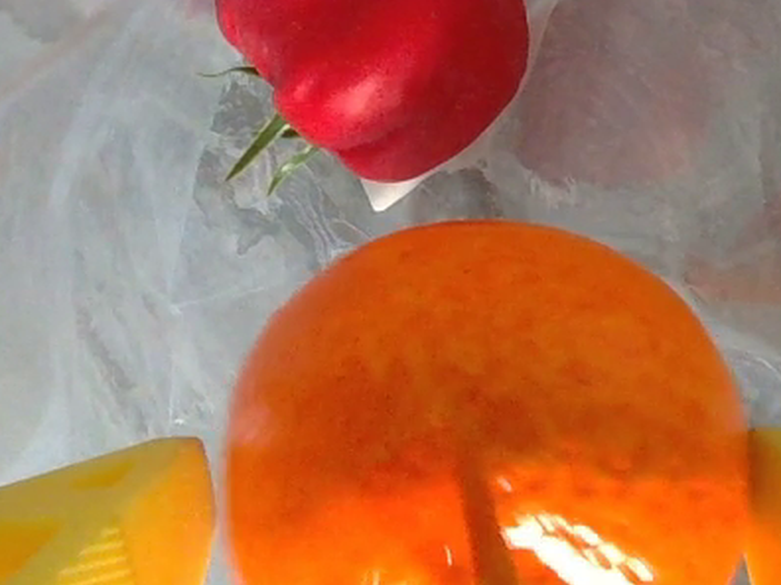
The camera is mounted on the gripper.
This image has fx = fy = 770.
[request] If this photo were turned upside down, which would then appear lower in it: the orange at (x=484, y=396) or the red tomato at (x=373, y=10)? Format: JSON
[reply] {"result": "the red tomato"}
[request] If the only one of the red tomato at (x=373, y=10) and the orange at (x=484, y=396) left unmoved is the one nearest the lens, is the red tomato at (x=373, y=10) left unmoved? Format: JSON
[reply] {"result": "no"}
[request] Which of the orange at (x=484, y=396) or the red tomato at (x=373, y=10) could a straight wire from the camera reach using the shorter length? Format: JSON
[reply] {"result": "the orange"}
